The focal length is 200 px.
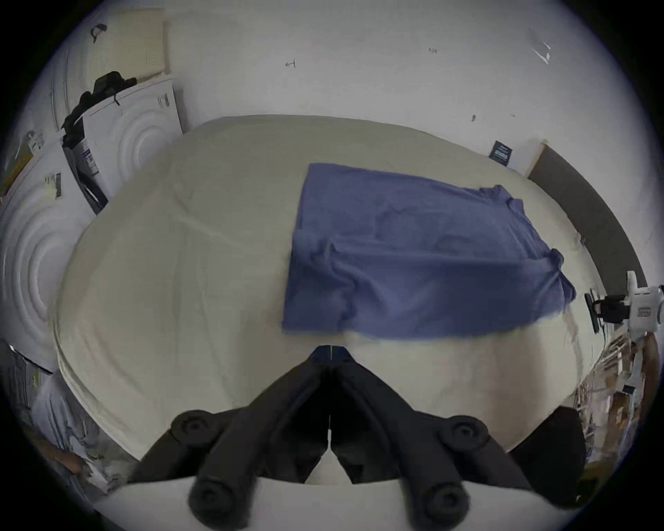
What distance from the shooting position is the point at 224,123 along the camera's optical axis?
66.2cm

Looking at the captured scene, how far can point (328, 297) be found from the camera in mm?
213

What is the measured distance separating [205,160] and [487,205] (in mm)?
757

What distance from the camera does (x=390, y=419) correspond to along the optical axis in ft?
0.17

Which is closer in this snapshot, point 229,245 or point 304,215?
point 229,245

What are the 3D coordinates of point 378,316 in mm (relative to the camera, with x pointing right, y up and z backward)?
(50, -55, -207)

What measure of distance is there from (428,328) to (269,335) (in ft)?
0.58

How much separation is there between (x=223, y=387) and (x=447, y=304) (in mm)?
274

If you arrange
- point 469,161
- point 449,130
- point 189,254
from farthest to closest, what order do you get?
point 449,130, point 469,161, point 189,254

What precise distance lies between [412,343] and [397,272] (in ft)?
0.29

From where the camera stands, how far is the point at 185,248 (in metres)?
0.24

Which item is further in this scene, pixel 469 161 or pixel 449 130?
pixel 449 130

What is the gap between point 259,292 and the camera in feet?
0.70

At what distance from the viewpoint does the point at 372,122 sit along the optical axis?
75.2 centimetres

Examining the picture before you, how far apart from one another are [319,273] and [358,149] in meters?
0.42

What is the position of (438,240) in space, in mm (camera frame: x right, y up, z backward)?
(171, 42, -286)

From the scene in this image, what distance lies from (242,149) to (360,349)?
1.794ft

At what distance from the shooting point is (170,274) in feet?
0.69

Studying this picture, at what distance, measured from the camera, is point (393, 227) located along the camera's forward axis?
29.2 cm

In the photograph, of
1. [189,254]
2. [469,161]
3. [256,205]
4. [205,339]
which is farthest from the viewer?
[469,161]

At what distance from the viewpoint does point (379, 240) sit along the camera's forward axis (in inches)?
10.60

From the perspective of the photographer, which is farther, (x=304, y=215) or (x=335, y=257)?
(x=304, y=215)

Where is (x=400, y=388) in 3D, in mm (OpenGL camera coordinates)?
(69, -124, -167)
